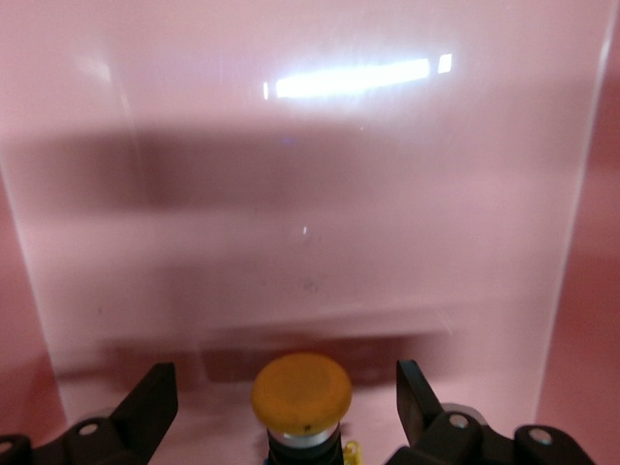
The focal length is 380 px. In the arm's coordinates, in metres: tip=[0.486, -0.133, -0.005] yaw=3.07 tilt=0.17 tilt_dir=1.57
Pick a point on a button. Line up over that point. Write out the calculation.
Button: at (302, 390)
Going straight down, the gripper lands at: (287, 370)
Error right in the picture ≈ 0.006 m
Error up in the picture ≈ 0.007 m (measured in the arm's xy plane; from this camera angle, the point appears below the landing spot)
Picture right, in the arm's axes = (cos(yaw), sin(yaw)) = (cos(3.07), sin(3.07)) = (-0.997, 0.072)
Picture up, in the arm's axes = (-sin(yaw), cos(yaw)) = (-0.072, -0.997)
Move = error right × picture right + error up × picture up = 0.006 × (-0.997, 0.072) + 0.007 × (-0.072, -0.997) = (-0.006, -0.007) m
Target = tip + move = (0.486, -0.133) + (-0.006, -0.007) = (0.480, -0.140) m
Distance to move = √((-0.006)² + (-0.007)²) = 0.009 m
Lined up to begin with (within 0.02 m)? 0.009 < 0.02, so yes
